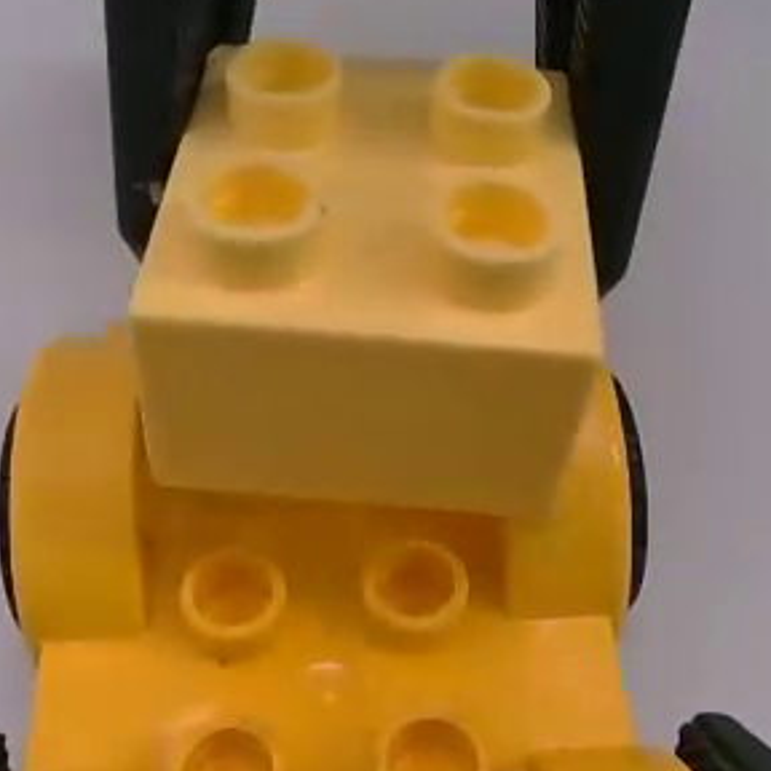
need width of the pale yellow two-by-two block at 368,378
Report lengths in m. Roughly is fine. about 0.03 meters
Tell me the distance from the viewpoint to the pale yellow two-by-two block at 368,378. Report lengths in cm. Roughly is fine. about 7 centimeters
